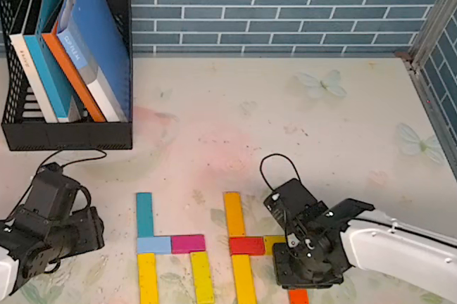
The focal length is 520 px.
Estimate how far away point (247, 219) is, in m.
0.968
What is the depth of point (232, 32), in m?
1.231
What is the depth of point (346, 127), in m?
1.121
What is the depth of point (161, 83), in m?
1.200
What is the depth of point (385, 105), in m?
1.161
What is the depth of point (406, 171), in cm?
105.2
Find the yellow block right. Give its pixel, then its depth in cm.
(243, 277), 89.5 cm
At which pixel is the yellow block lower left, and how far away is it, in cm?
(203, 284), 88.5 cm
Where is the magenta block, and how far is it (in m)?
(179, 244), 0.920 m
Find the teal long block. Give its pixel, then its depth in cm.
(145, 210), 98.1 cm
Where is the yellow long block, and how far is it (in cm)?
(148, 271), 89.8 cm
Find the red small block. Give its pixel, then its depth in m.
(237, 245), 0.937 m
